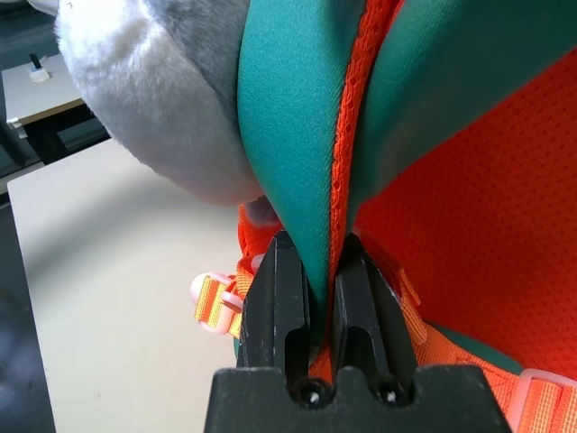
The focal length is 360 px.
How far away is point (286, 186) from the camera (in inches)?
3.78

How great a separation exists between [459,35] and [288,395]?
0.07 metres

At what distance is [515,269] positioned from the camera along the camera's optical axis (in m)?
0.14

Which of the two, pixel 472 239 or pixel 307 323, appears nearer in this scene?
pixel 307 323

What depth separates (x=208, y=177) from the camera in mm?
117

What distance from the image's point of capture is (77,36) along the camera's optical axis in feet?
0.33

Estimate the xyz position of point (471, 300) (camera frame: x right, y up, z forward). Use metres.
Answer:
(0.084, -0.038, 0.157)

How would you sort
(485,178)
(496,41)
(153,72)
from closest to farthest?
(496,41)
(153,72)
(485,178)

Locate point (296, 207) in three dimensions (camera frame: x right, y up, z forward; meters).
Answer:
(0.004, 0.002, 0.096)

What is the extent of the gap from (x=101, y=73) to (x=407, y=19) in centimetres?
8.2

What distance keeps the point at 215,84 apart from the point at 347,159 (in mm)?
45

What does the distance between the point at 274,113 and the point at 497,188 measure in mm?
97

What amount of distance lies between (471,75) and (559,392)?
136 mm

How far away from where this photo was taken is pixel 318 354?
10.1 centimetres

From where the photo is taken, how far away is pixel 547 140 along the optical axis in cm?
12.0

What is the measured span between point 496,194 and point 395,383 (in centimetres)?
10.3

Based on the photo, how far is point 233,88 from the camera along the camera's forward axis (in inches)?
4.06

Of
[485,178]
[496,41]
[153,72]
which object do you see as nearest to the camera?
[496,41]

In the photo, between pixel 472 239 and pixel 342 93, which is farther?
pixel 472 239

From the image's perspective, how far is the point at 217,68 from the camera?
100mm

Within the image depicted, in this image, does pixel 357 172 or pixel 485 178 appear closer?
pixel 357 172

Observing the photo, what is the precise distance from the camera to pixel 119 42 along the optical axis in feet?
0.31

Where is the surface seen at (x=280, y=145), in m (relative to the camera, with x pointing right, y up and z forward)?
(-0.001, 0.018, 0.093)
